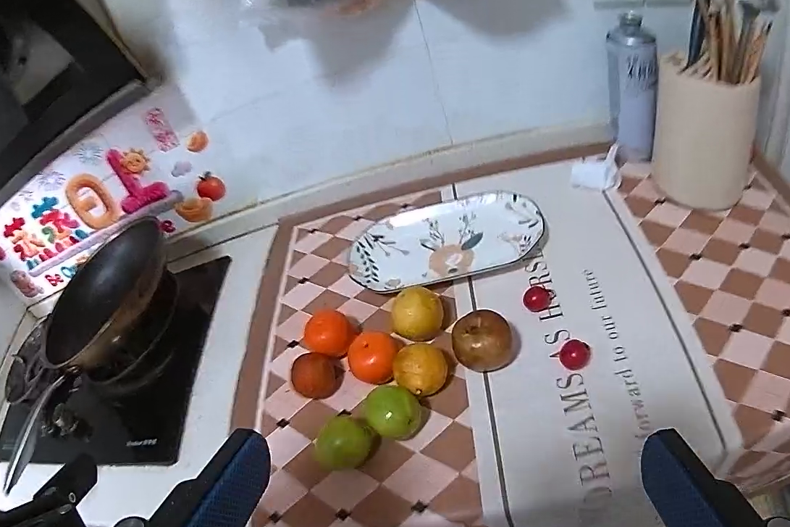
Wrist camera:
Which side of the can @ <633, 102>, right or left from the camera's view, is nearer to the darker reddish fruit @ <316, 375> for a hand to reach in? left
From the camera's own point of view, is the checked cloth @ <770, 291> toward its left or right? right
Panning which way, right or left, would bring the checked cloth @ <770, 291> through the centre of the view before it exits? right
